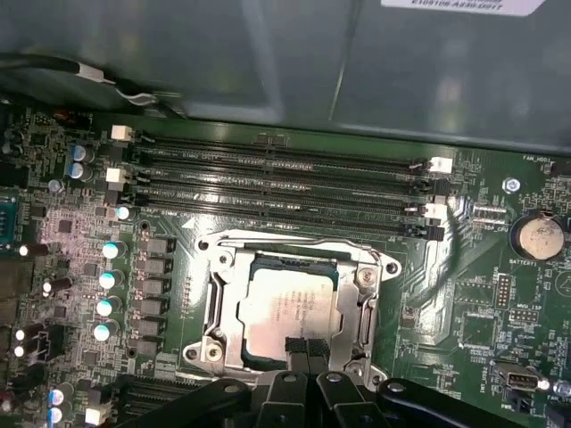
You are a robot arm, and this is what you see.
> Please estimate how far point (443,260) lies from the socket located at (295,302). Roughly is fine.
Best guess: 3 inches.
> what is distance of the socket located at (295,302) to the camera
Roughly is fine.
Estimated at 7 inches.
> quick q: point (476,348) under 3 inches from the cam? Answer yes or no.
no
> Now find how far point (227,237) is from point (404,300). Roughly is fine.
It comes to 4 inches.
